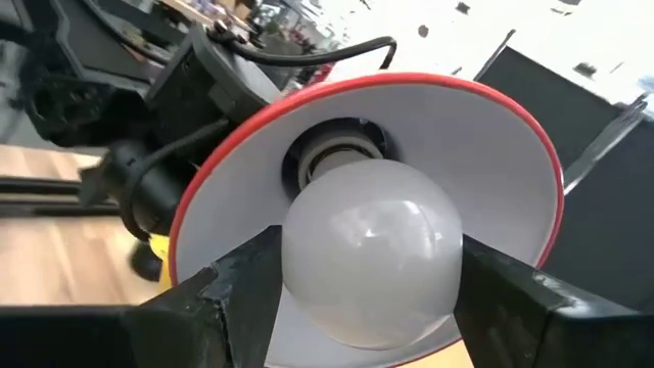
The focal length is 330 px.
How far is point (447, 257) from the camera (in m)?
0.086
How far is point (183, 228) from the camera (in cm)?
12.3
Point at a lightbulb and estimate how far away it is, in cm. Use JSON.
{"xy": [371, 233], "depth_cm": 8.2}
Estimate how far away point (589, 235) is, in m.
1.208
